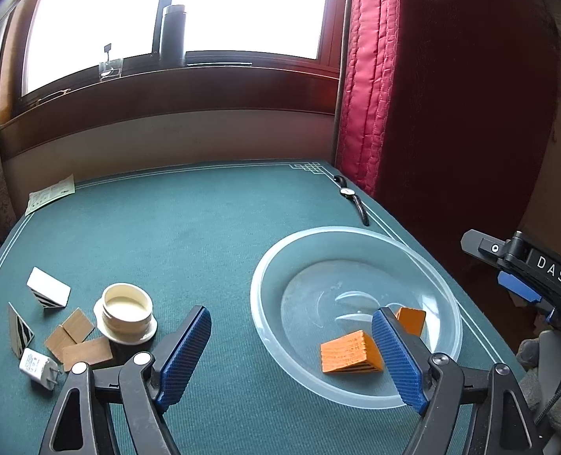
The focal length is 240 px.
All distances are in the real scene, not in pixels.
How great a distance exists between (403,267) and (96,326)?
0.37 meters

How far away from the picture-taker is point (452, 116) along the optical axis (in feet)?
1.33

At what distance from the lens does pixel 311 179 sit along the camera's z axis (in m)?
0.51

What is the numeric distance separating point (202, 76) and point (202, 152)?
0.19m

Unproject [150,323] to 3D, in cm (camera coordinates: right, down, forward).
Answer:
(-12.5, 8.9, 19.3)

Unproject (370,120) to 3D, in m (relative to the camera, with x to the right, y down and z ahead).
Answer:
(0.181, -0.223, 0.438)

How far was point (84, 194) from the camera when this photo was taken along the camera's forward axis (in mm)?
387

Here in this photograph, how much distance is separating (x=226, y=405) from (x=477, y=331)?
0.984 ft

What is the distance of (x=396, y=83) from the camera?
1.169 ft

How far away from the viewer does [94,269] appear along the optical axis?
24.2cm

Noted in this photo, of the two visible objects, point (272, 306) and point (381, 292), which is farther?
point (381, 292)

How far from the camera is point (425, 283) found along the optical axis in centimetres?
25.6

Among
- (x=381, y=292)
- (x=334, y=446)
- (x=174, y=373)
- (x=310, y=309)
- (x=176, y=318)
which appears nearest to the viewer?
(x=174, y=373)

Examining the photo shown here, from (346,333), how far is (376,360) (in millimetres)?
45

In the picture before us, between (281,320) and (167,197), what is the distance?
302mm

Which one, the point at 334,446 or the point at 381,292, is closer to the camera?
the point at 334,446

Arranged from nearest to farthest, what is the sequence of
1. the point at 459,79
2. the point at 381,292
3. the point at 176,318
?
the point at 176,318
the point at 381,292
the point at 459,79

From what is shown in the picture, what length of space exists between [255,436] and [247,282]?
6.40 inches

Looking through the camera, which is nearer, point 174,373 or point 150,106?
point 174,373

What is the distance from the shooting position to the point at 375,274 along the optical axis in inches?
11.34

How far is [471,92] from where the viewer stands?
15.01 inches

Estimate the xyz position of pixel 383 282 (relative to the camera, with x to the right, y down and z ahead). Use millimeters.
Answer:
(128, 67, 278)

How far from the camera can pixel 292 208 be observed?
403mm
